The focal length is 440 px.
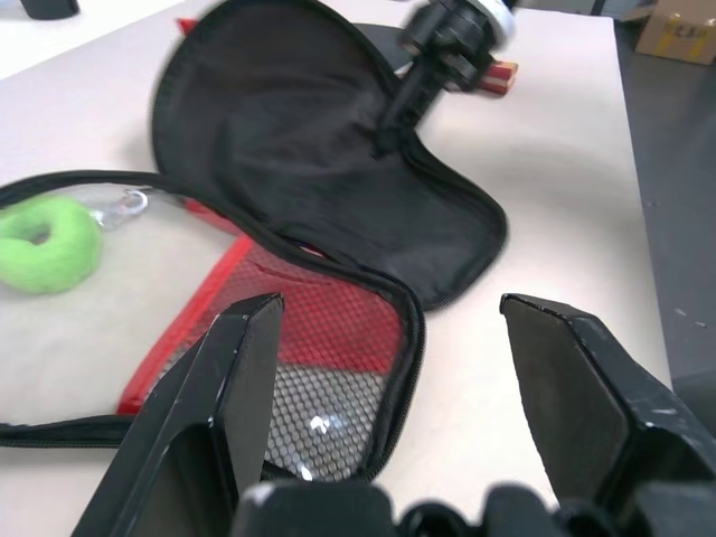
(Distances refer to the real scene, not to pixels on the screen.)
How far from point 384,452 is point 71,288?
0.194m

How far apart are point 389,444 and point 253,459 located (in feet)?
0.371

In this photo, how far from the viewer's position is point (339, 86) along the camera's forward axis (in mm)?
340

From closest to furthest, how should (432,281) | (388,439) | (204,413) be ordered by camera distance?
1. (204,413)
2. (388,439)
3. (432,281)

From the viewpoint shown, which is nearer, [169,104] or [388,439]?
[388,439]

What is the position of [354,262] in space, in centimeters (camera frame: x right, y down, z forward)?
(-0.2, -0.4, 26.1)

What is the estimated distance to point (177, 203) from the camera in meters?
0.294

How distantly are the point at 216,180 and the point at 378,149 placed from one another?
11.8cm

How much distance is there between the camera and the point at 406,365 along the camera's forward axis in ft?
0.656

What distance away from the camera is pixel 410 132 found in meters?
0.318

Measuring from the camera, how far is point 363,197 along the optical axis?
0.312m

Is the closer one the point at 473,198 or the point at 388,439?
the point at 388,439

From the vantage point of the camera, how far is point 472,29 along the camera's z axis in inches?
10.80

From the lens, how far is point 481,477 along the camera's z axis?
0.182 m

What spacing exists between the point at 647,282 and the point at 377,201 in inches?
7.05

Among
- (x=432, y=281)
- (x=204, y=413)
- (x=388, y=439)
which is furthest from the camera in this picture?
(x=432, y=281)

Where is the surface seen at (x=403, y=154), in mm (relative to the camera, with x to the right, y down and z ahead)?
(35, -89, 344)

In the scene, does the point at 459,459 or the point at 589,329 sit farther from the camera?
the point at 459,459

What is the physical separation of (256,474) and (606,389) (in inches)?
2.27

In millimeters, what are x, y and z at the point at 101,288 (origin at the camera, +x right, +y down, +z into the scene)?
(-144, 10, 247)

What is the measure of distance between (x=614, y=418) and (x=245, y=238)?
0.771 feet

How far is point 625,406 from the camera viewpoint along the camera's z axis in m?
0.061

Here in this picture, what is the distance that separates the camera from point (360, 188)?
0.318 metres
